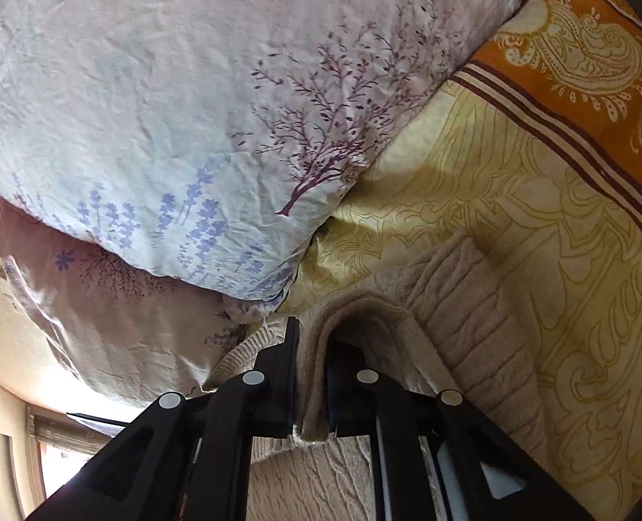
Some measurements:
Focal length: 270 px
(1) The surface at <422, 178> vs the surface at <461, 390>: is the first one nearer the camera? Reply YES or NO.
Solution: NO
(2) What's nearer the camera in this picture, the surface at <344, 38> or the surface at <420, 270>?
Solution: the surface at <344, 38>
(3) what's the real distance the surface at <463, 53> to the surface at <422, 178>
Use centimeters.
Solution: ~7.2 cm
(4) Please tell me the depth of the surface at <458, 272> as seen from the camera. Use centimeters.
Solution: ~9.1 cm
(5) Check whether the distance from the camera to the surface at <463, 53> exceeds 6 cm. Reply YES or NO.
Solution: YES
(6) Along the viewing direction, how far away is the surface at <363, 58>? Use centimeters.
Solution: ~8.6 cm
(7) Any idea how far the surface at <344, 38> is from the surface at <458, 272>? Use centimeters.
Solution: ~9.8 cm
